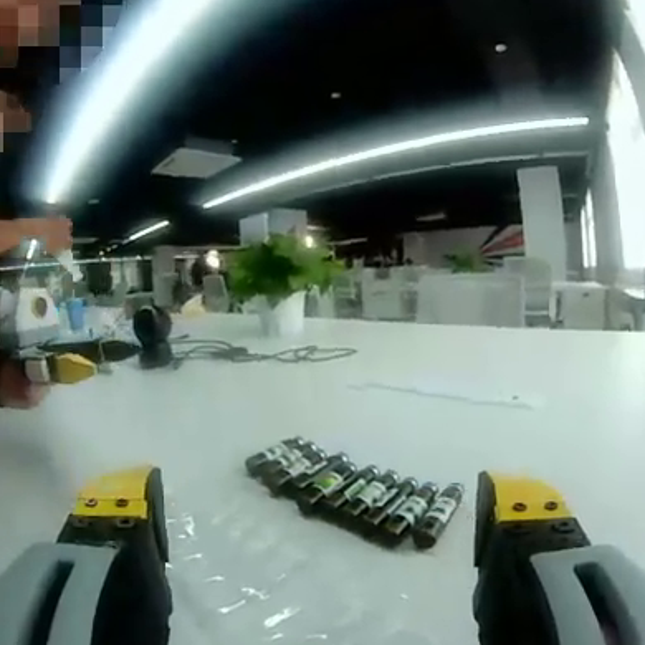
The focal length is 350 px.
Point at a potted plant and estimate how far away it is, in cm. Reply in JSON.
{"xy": [275, 272], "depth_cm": 99.0}
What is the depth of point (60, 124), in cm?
239.8
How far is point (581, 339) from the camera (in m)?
0.686
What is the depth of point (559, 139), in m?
3.357
